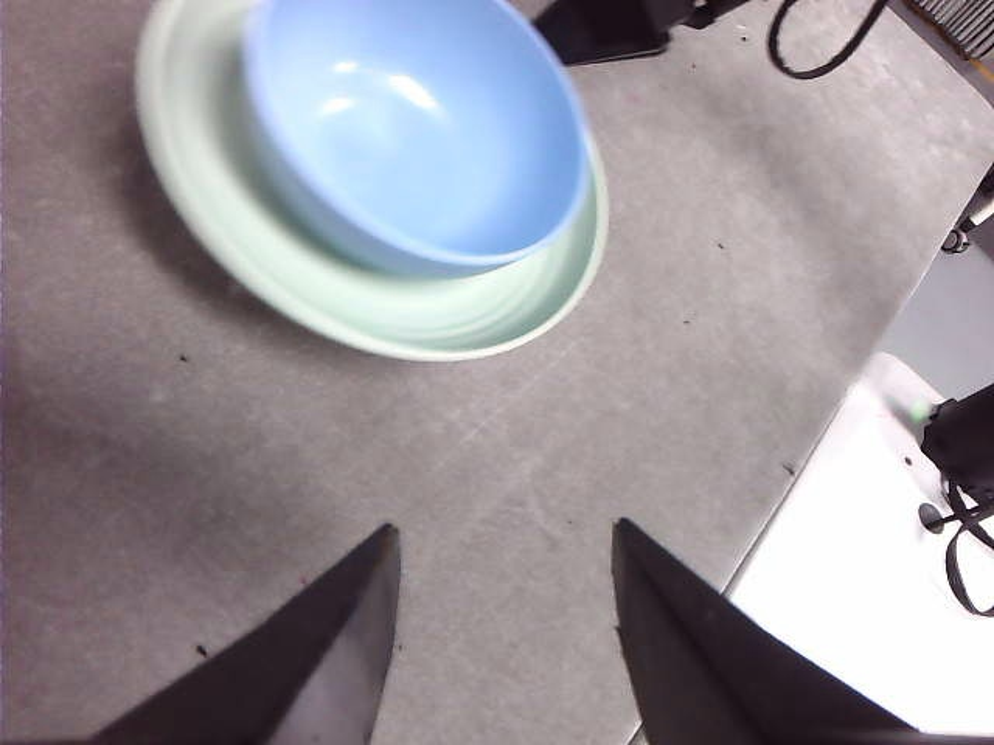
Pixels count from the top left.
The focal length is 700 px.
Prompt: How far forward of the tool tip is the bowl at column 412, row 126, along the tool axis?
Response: 280 mm

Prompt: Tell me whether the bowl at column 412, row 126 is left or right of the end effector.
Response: Left

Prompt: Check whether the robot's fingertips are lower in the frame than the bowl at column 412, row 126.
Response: Yes

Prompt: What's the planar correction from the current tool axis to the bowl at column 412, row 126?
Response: 51 mm left, then 63 mm up

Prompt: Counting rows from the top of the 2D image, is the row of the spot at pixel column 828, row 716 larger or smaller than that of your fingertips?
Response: Larger

